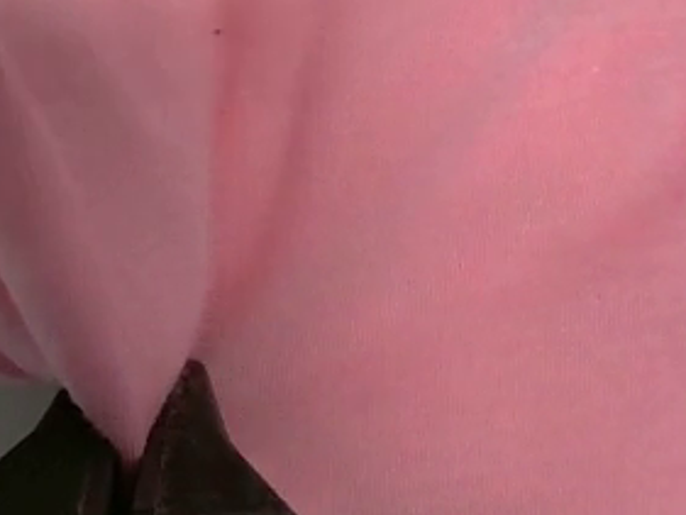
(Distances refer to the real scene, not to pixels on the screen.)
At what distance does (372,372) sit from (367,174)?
1.29 inches

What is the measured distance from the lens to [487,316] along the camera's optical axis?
16.8 centimetres

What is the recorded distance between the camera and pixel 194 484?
9.1 centimetres

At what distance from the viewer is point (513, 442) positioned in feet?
0.571

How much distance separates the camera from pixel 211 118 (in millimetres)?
144

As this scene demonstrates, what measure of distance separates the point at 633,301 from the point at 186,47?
0.091m

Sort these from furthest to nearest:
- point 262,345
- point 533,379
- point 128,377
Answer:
point 533,379, point 262,345, point 128,377

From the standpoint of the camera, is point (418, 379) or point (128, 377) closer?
point (128, 377)

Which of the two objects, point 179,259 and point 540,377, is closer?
point 179,259

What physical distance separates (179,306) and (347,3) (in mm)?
53

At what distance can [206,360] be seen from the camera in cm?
14.9

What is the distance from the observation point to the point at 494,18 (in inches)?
6.23

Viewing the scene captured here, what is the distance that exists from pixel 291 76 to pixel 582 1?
0.051 m

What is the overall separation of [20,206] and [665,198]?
111 mm

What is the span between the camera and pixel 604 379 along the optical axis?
0.179m

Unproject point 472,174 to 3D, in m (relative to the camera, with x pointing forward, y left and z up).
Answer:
(0.161, -0.020, 0.013)

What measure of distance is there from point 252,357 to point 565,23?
7.4cm

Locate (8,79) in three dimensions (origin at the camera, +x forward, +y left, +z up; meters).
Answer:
(0.124, 0.045, 0.024)

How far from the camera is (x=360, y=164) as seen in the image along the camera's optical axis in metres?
0.153

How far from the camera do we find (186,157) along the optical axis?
5.54 inches

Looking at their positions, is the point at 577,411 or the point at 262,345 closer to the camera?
the point at 262,345

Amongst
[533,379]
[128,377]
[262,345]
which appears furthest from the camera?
[533,379]

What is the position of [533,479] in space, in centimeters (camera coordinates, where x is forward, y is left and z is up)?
(17.7, -3.3, -3.9)
